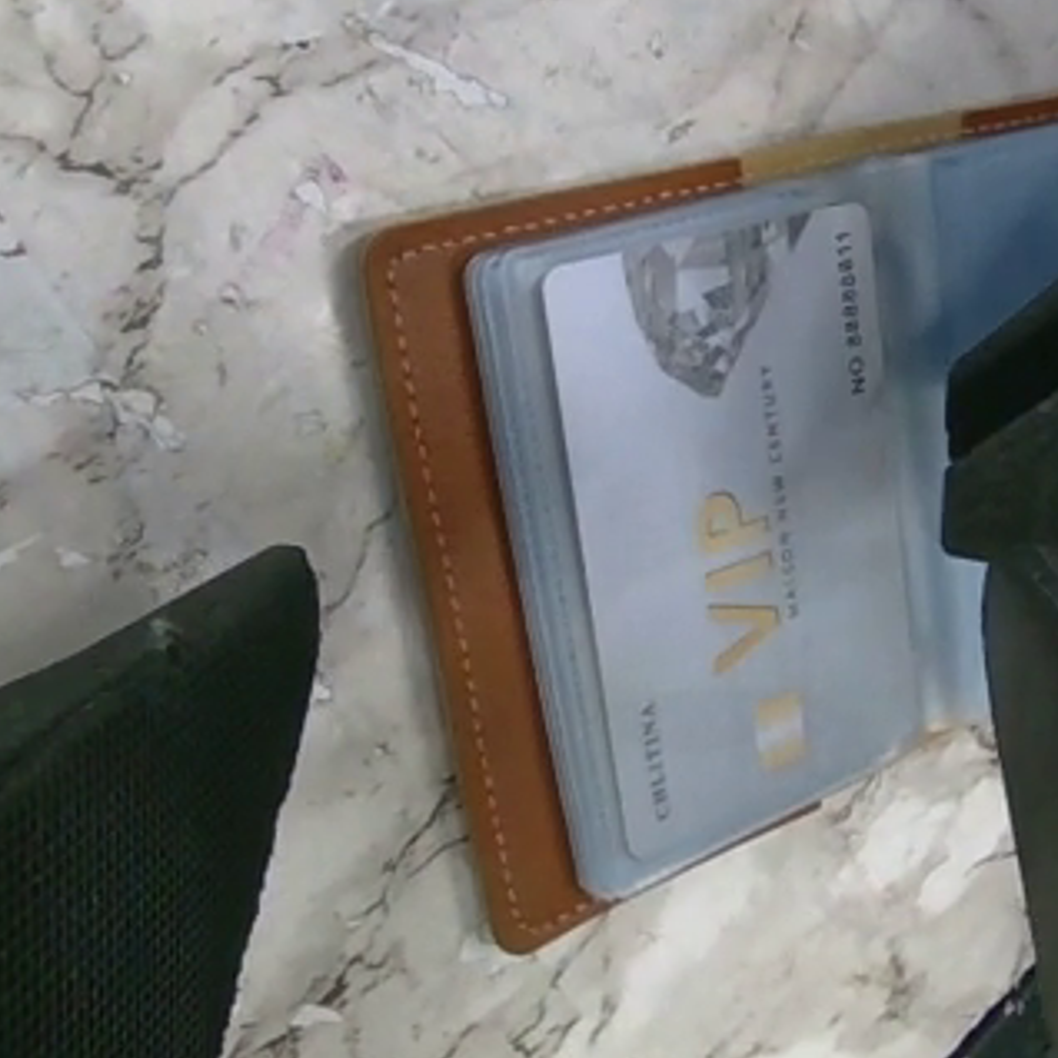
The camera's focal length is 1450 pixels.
<question>Which way should the gripper drift, right or left, to steer clear of the pale grey credit card at (730,427)? Answer in JSON.</question>
<answer>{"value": "left"}</answer>
<question>To get the card holder at (983,197) out of the picture by the shortest sideways route, do I slide it left or right? Answer in JSON.</question>
<answer>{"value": "right"}</answer>
